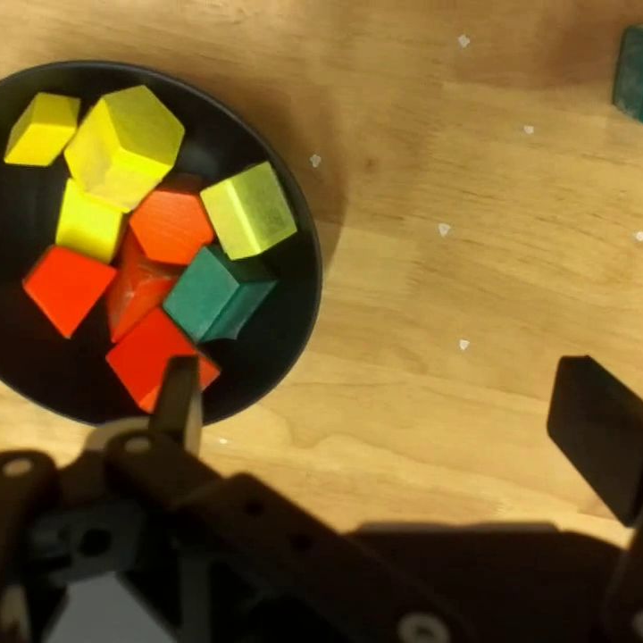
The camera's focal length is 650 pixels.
1. Let's figure out how wide the orange-red block near x=70, y=278 is. (Unit: centimetres) Reply in plain English.
I'd say 3.2 cm.
2. How far into the scene is the orange-red block near x=70, y=278, counting from the camera, in centimetres? Reply in plain English.
30.4 cm, roughly.
